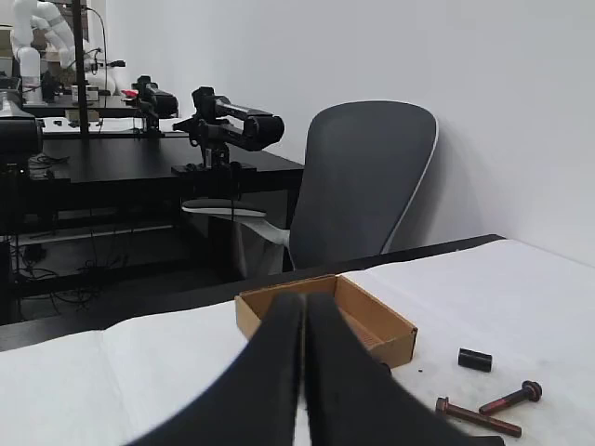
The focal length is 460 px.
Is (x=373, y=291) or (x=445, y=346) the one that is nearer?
(x=445, y=346)

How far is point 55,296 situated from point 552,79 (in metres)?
1.974

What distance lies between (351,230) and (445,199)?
0.780 ft

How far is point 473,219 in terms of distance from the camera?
1.023 m

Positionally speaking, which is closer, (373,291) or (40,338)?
(40,338)

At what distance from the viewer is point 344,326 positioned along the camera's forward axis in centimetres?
9.6

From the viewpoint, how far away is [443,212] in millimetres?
1093

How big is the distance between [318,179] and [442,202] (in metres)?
0.355

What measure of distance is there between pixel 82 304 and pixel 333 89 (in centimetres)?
137.0

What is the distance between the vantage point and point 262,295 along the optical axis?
1.859 ft

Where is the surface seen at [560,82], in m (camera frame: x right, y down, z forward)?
(0.464, -0.215, 0.822)

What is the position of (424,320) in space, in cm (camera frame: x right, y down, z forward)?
(16.4, 15.2, 59.9)

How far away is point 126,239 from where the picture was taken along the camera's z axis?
2.307 meters

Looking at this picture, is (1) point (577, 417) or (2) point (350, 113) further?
(2) point (350, 113)

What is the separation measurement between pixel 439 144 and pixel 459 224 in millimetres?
191

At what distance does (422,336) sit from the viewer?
1.832ft

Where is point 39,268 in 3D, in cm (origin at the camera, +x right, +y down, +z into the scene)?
(-122.4, 31.1, 219.2)

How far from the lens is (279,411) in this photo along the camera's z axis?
0.220ft

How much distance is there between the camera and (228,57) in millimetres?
2020

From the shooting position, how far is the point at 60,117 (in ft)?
7.884

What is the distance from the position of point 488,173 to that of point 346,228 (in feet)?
1.204

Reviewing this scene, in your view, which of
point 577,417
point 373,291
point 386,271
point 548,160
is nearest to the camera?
point 577,417

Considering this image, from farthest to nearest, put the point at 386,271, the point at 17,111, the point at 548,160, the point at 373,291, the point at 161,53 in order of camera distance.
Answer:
the point at 161,53, the point at 17,111, the point at 548,160, the point at 386,271, the point at 373,291
